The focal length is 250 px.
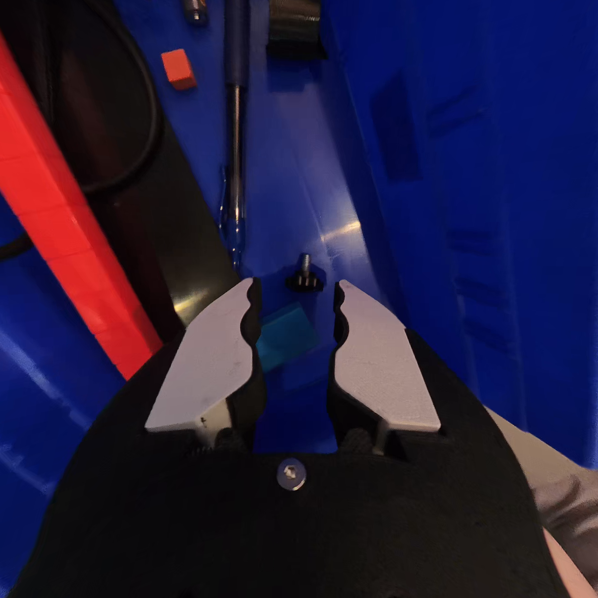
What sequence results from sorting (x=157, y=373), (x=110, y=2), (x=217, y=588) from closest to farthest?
(x=217, y=588)
(x=157, y=373)
(x=110, y=2)

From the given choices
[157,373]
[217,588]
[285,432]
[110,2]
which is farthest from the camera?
[285,432]

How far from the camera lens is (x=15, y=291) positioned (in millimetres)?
116

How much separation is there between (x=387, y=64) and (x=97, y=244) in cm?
15.0

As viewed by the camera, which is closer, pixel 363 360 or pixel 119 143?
pixel 363 360

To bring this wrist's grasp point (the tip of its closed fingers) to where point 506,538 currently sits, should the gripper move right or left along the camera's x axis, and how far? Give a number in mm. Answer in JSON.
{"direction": "right", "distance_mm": 38}

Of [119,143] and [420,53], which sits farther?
[119,143]

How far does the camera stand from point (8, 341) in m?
0.107

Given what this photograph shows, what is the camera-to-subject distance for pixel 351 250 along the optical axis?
16.0 cm

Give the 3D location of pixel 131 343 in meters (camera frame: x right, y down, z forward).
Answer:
(-0.090, 0.024, 0.135)

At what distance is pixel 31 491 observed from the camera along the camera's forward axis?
3.85 inches

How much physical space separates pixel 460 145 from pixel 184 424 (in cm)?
12.2

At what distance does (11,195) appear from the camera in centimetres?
10.2

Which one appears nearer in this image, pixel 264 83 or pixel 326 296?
pixel 264 83

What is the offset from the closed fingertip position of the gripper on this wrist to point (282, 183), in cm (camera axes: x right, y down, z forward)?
(-0.8, -5.7, -0.1)

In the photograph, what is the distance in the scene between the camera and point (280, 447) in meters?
0.158

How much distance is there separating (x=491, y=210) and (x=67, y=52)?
0.191 m

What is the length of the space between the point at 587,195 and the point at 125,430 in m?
0.127

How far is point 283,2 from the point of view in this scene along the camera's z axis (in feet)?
0.323

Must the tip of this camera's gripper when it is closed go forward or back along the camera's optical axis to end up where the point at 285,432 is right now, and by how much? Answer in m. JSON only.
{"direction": "forward", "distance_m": 0.022}

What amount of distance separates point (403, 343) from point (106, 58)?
0.179 metres

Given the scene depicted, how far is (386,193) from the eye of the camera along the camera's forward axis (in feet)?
0.462

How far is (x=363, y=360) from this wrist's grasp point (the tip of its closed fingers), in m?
0.073

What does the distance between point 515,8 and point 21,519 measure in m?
0.218

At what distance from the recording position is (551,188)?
0.068 metres

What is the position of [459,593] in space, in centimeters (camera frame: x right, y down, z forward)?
(2.4, 4.3, 3.7)

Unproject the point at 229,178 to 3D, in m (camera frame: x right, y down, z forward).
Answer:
(-0.037, -0.063, 0.132)
